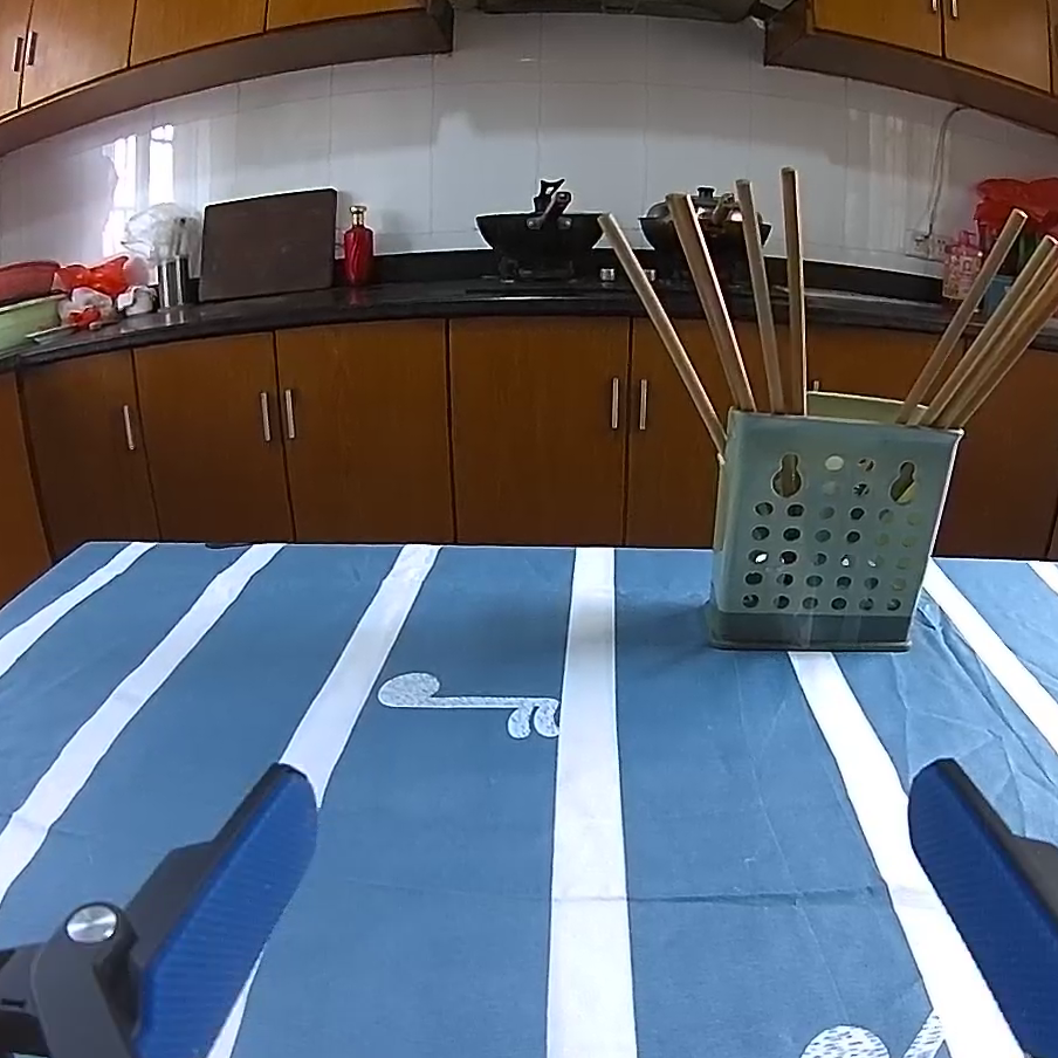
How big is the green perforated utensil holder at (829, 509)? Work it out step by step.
Real span ≈ 15.5 cm
Edges: (816, 648), (848, 395)
Span in pixels = √((848 − 816)² + (648 − 395)²) = 255 px
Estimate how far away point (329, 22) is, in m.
1.216
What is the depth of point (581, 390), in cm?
146.0
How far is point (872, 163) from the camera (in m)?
1.791
